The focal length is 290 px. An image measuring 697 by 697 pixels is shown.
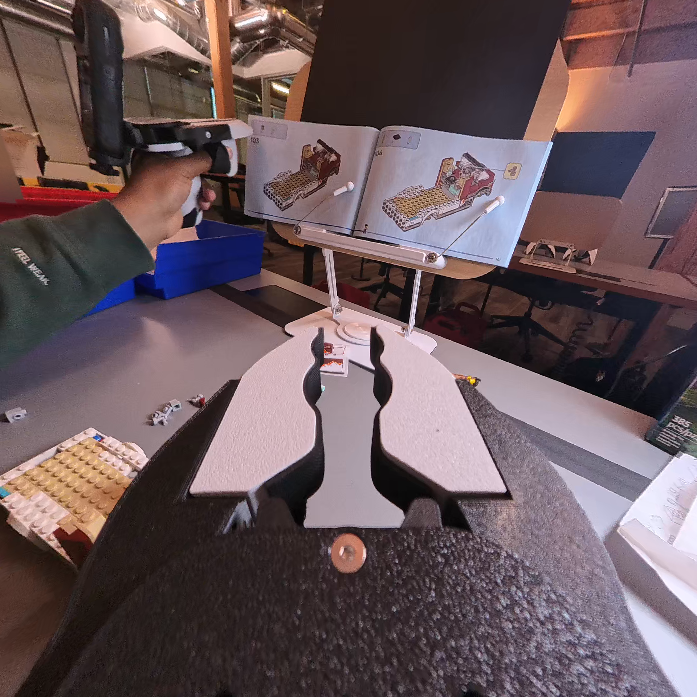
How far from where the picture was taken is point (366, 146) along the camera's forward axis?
1.183 feet

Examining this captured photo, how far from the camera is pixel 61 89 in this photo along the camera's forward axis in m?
4.972

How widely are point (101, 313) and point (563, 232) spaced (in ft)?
5.539

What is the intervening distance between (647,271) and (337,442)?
2.042 m

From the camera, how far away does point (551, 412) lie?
1.211 ft

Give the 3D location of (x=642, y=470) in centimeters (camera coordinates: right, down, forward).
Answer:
(30.0, 12.5, 29.8)

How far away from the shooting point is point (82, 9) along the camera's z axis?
24.0cm

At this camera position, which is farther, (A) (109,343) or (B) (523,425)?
(A) (109,343)

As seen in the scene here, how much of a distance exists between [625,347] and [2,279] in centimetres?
209.1

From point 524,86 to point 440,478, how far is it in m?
0.410

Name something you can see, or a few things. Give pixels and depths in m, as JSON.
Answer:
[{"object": "instruction booklet", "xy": [380, 188], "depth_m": 0.352}, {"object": "half-built truck", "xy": [64, 486], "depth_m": 0.200}]

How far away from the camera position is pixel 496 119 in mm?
311

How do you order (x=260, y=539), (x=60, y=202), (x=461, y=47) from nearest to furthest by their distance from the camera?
(x=260, y=539) < (x=461, y=47) < (x=60, y=202)

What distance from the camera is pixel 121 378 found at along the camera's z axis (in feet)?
1.100

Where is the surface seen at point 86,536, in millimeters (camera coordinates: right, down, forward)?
(-127, 91, 142)

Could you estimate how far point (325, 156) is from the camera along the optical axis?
38.3 cm

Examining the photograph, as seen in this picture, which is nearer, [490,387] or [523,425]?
[523,425]

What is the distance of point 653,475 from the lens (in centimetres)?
29.4
